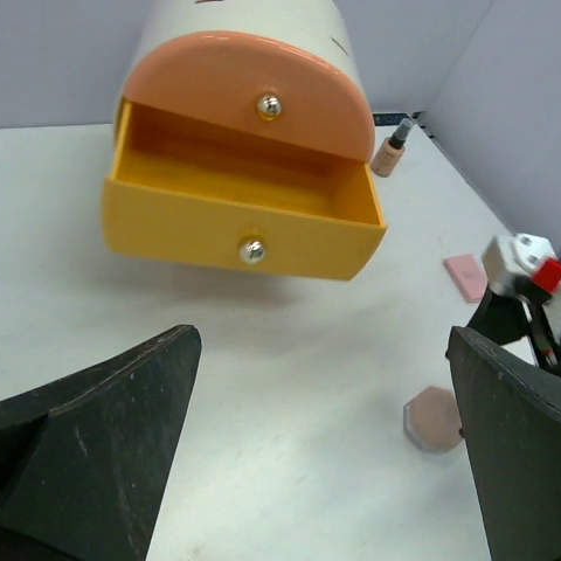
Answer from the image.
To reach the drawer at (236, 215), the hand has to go left.
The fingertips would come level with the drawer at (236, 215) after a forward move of 184 millimeters.
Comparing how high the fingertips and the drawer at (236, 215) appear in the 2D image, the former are lower.
